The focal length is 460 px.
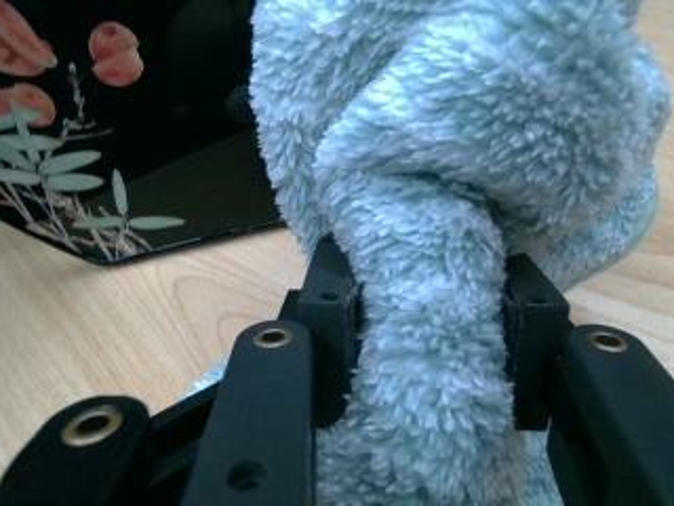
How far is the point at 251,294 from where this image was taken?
0.176 metres

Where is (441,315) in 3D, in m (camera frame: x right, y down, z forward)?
(0.018, 0.011, 0.076)

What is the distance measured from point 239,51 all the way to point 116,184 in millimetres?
68

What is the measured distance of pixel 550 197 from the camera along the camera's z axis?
0.079 metres

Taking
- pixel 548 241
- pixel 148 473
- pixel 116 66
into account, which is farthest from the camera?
pixel 116 66

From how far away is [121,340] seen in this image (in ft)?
0.574

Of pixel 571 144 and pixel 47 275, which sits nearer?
pixel 571 144

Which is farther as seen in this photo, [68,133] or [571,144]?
[68,133]

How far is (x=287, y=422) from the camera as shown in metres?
0.056

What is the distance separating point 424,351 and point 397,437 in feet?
0.047

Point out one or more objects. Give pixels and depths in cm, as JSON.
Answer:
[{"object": "fluffy pale-blue cloth", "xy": [458, 159], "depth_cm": 7.6}, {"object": "black floral tray", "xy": [89, 127], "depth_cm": 15.7}]

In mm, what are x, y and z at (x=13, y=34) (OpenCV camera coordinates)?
(-90, -61, 136)

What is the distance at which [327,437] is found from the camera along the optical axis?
8.0 cm

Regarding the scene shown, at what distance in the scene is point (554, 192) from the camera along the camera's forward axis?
0.078 metres

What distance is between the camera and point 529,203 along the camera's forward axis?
0.081m

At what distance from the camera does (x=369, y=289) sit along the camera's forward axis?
0.083m

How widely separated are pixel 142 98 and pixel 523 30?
0.125 m

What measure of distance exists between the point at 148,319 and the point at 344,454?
4.93 inches
